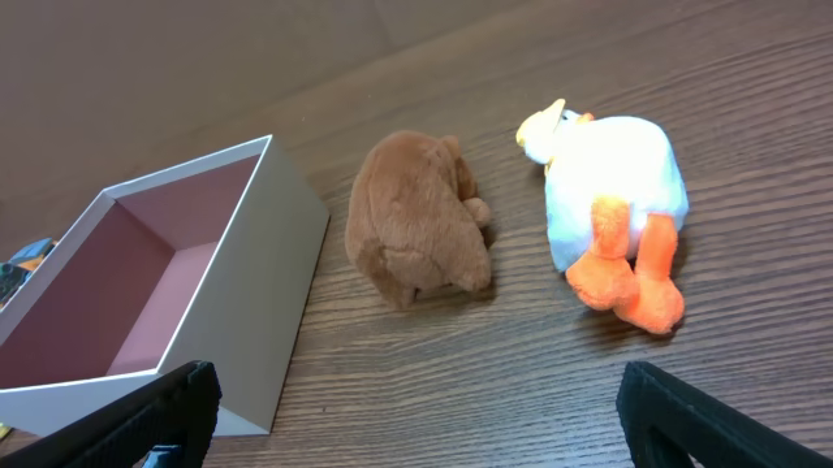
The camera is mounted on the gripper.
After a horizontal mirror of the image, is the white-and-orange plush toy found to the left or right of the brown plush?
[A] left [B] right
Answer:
[A]
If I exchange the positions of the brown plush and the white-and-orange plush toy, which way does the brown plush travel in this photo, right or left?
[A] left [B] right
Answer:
[B]
